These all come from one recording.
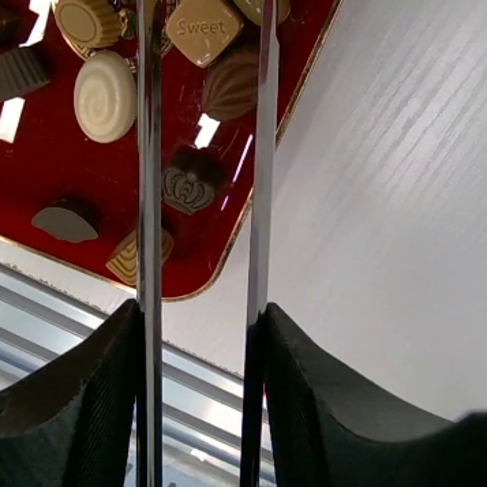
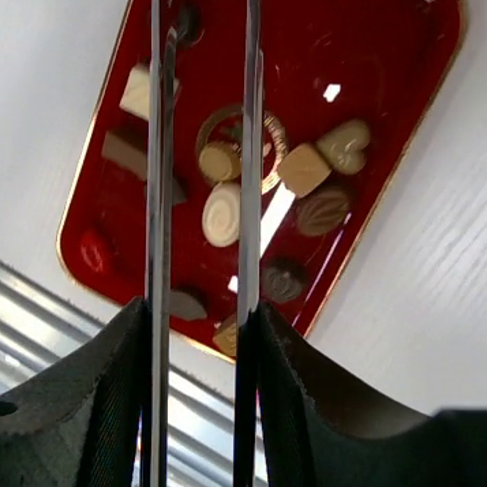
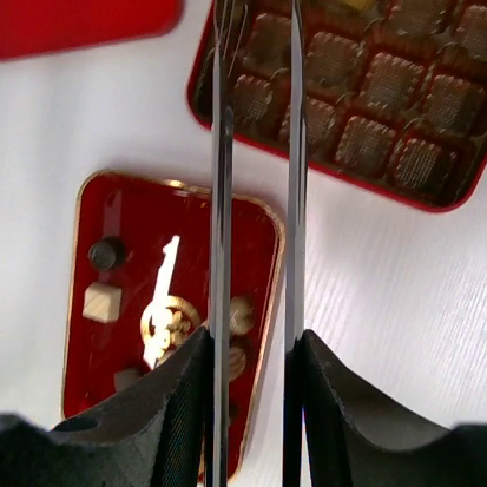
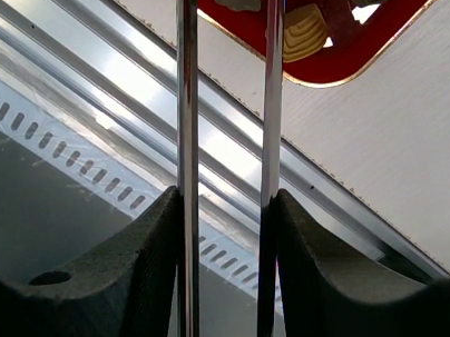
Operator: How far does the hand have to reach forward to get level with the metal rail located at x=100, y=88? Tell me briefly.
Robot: About 11.7 cm.
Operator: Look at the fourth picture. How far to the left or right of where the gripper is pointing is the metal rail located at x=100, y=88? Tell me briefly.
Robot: Should be 8.1 cm to the left.
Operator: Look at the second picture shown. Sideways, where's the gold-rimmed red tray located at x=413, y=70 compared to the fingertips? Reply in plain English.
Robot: For the gold-rimmed red tray located at x=413, y=70: 10.7 cm to the right.
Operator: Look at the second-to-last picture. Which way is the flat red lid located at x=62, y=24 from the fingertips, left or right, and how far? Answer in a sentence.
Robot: That's 15.1 cm to the left.
